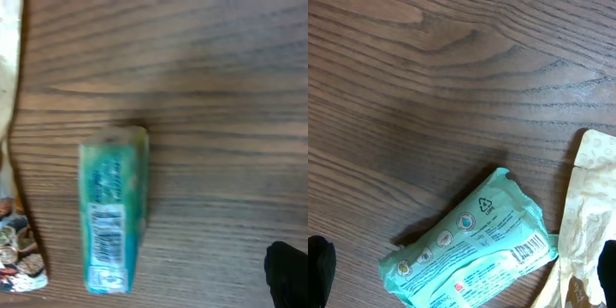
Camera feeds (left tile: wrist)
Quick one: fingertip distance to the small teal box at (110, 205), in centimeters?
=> The fingertips are 3.1 cm from the small teal box at (110, 205).
